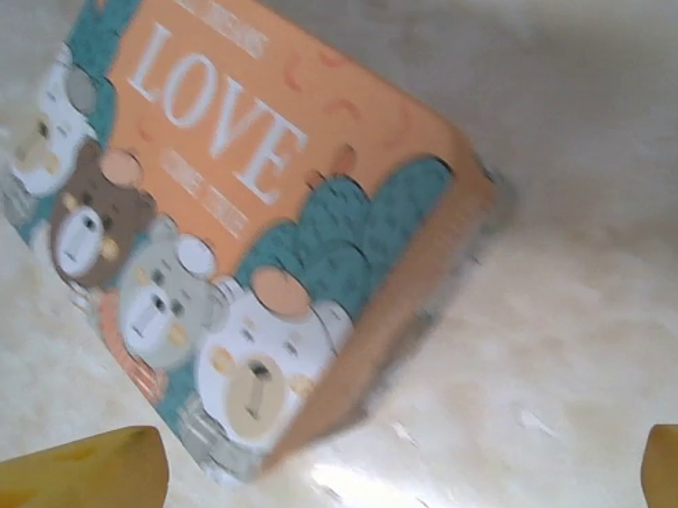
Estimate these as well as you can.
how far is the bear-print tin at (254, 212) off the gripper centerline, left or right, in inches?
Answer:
Maybe 1.8 inches to the left.
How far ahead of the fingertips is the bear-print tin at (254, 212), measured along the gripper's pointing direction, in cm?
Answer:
Still 8.5 centimeters.
